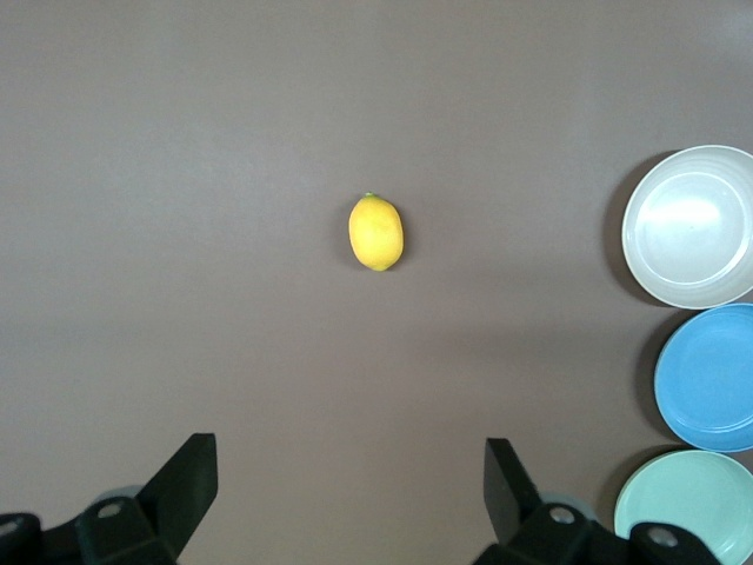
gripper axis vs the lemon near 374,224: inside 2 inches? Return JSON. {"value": false}
